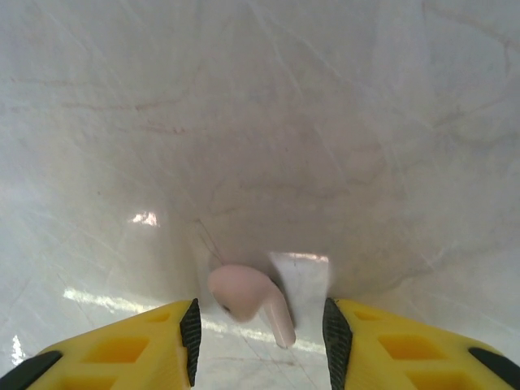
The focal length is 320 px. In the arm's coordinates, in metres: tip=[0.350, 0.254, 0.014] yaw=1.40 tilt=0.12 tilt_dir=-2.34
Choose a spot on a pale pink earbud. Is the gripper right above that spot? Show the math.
Pale pink earbud: pixel (248, 299)
Where the gripper would land: (261, 316)
Error right in the picture ≈ -0.003 m
Error up in the picture ≈ 0.008 m
Picture right, in the arm's axes = (cos(yaw), sin(yaw)) = (cos(1.40), sin(1.40)) = (0.170, 0.985)
Picture up, in the arm's axes = (-sin(yaw), cos(yaw)) = (-0.985, 0.170)
Move = error right * picture right + error up * picture up = -0.003 * (0.170, 0.985) + 0.008 * (-0.985, 0.170) = (-0.008, -0.002) m
Target = tip + move = (0.350, 0.254) + (-0.008, -0.002) = (0.342, 0.252) m
Length of the move = sqrt((-0.008)^2 + (-0.002)^2) = 0.008 m
Lined up (within 0.02 m)? 0.008 < 0.02, so yes
